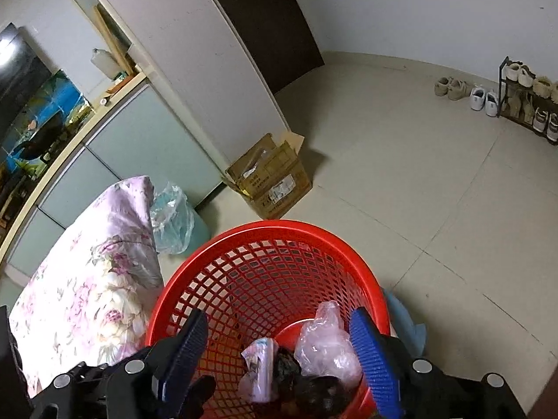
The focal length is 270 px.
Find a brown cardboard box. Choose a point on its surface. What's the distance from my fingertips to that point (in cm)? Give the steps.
Where the fingertips would meet: at (281, 321), depth ≈ 12.9 cm
Brown cardboard box: at (277, 181), depth ≈ 103.2 cm
Forward = object depth − fingertip depth = 103.2 − 12.9 = 90.3 cm
Right of the fingertips ≈ -0.6 cm
Down from the fingertips ≈ -29.3 cm
Distance = √(forward² + right² + down²) = √(90.3² + (-0.6)² + (-29.3)²) = 94.9 cm
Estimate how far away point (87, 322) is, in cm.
24.7
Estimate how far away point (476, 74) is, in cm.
99.8
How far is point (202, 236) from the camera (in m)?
1.18
